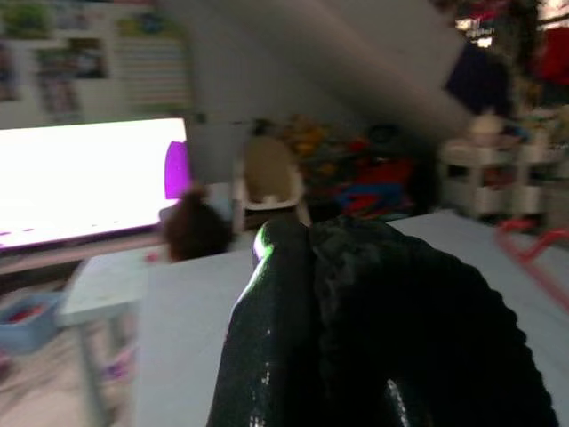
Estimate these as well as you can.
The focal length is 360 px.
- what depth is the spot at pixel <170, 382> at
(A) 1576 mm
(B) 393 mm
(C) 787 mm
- (B) 393 mm
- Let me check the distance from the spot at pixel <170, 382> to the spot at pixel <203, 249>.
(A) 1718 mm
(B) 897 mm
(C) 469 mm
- (C) 469 mm
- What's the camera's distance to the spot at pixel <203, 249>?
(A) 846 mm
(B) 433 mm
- (A) 846 mm
